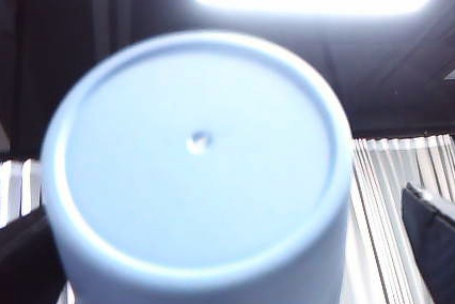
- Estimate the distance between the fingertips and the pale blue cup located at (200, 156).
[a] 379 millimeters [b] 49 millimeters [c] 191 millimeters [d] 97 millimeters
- b
